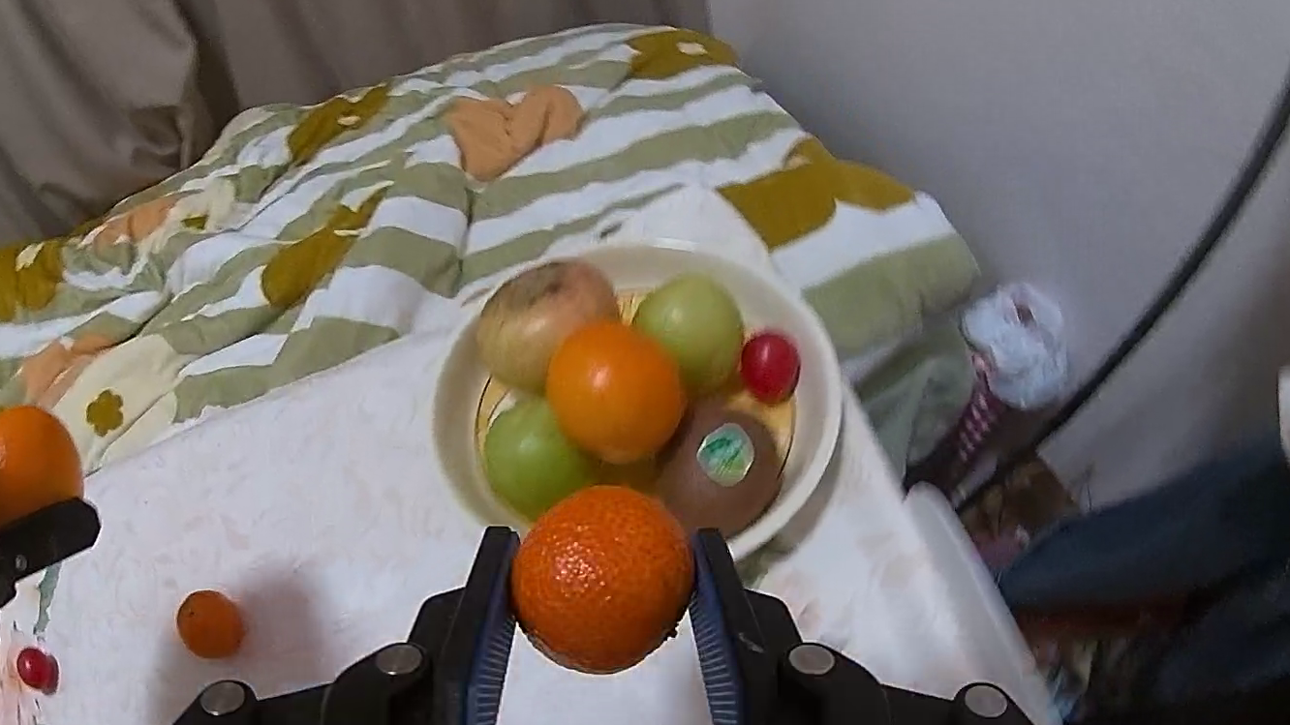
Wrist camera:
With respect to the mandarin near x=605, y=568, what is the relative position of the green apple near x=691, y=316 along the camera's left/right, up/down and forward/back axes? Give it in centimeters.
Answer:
4.2 centimeters to the right, then 6.7 centimeters up, then 17.3 centimeters forward
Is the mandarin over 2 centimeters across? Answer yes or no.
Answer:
Yes
